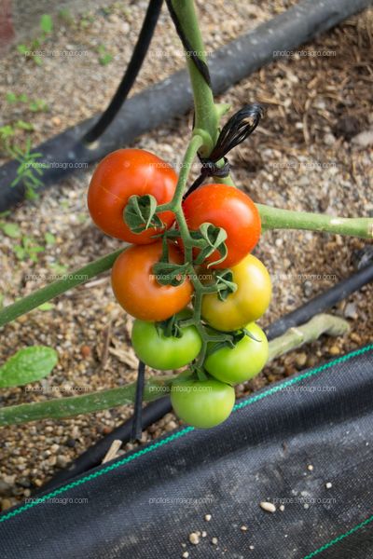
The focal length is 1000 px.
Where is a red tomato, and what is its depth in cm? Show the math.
Position in the image: (127, 184)
Edge pixels: (103, 230), (154, 155)
Size in the image = √((154 - 103)² + (230 - 155)²) = 91 px
Real size ≈ 6.5 cm
Distance = focal length · real size / size in the image = 1000 · 6.5 / 91 = 71.4 cm
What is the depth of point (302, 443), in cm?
107.4
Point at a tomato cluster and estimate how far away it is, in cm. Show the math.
Position in the image: (173, 298)
Edge pixels: (136, 149), (231, 408)
Size in the image = √((231 - 136)² + (408 - 149)²) = 276 px
Real size ≈ 20.4 cm
Distance = focal length · real size / size in the image = 1000 · 20.4 / 276 = 73.9 cm
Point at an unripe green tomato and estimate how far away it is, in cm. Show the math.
Position in the image: (165, 346)
Edge pixels: (131, 339), (199, 351)
Size in the image = √((199 - 131)² + (351 - 339)²) = 69 px
Real size ≈ 5.2 cm
Distance = focal length · real size / size in the image = 1000 · 5.2 / 69 = 75.4 cm
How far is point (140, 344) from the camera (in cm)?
77.1
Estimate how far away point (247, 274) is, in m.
0.751
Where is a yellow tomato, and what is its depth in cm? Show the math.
Position in the image: (241, 298)
Edge pixels: (214, 327), (265, 266)
Size in the image = √((265 - 214)² + (327 - 266)²) = 80 px
Real size ≈ 5.9 cm
Distance = focal length · real size / size in the image = 1000 · 5.9 / 80 = 73.8 cm
